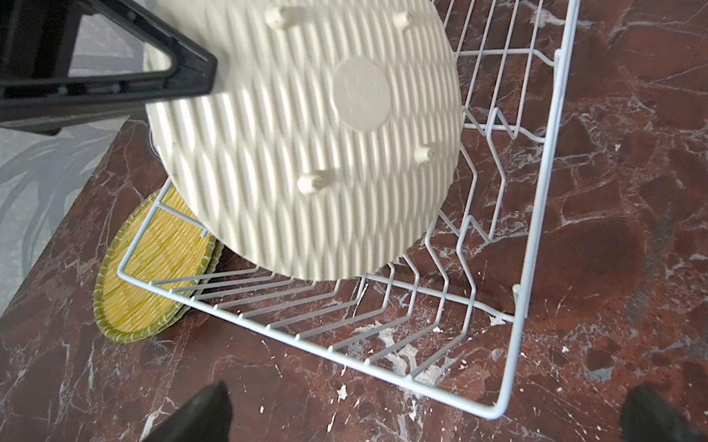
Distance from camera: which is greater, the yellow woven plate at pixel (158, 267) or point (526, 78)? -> the yellow woven plate at pixel (158, 267)
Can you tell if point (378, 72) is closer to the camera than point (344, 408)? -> yes
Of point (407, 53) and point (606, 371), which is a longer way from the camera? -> point (606, 371)
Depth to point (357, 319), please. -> approximately 36.7 cm
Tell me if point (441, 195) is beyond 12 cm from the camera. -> yes
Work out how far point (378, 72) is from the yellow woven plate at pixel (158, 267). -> approximately 41.7 cm
